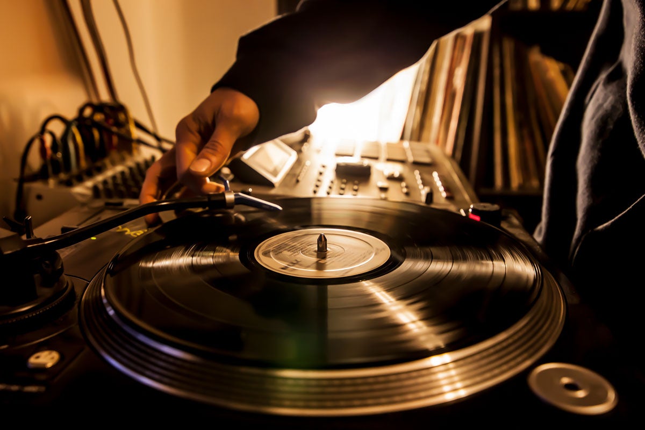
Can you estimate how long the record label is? It comes to about 11cm.
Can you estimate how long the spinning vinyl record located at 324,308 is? It comes to about 31cm.
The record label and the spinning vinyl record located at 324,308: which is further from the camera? The record label is further away.
